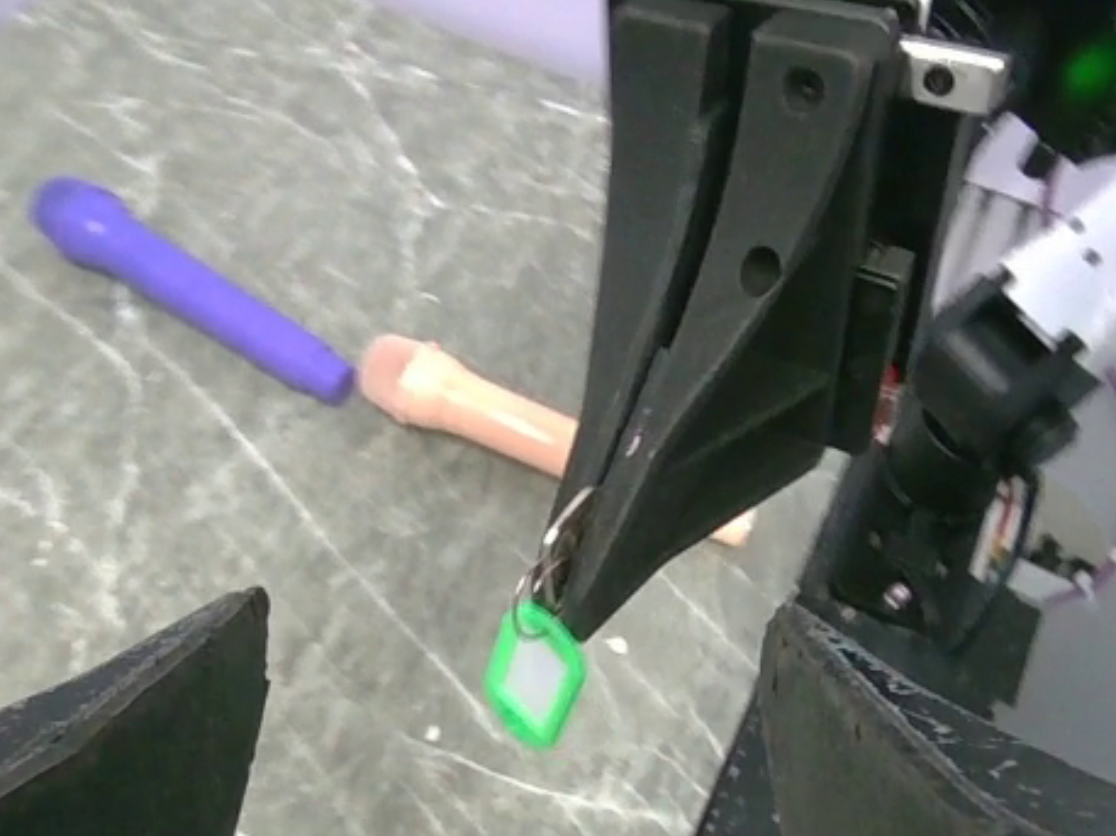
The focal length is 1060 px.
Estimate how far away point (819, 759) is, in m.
0.116
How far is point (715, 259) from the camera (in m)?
0.203
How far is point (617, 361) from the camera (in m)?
0.213
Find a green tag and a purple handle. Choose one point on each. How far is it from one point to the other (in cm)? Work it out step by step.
Green tag: pixel (539, 664), depth ≈ 22.4 cm
Purple handle: pixel (81, 213), depth ≈ 63.1 cm
Difference in the image plane ≈ 34.9 cm
Depth difference = 63.1 - 22.4 = 40.7 cm
Total distance = sqrt(difference in the image plane^2 + depth difference^2) = sqrt(34.9^2 + 40.7^2) = 53.6 cm
